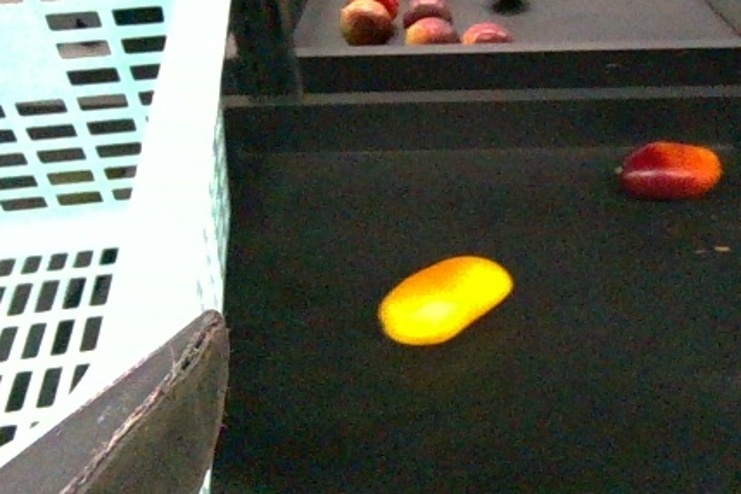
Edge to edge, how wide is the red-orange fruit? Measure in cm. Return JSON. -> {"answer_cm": 6}
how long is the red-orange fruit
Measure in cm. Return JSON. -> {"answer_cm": 11}
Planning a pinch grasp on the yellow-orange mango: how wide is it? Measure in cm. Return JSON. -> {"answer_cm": 6}
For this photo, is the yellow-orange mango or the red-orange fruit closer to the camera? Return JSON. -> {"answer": "yellow-orange mango"}
